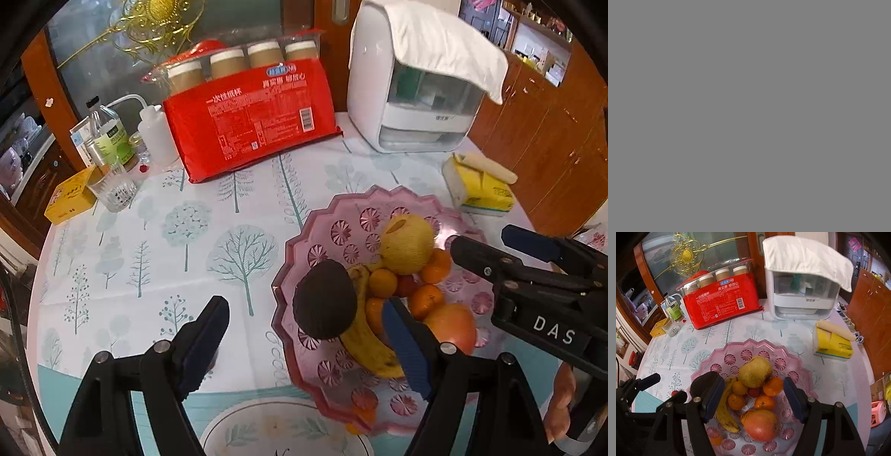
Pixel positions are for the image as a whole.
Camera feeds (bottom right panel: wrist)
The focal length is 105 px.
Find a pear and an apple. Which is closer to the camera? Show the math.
Pear: pixel (755, 371), depth ~ 19.2 cm
Apple: pixel (761, 425), depth ~ 14.3 cm
Comparison: 14.3 < 19.2
Closer to the camera: apple
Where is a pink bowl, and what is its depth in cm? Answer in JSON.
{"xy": [798, 368], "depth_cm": 20.7}
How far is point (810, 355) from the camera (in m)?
0.28
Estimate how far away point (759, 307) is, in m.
0.40
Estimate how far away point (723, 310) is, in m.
0.36
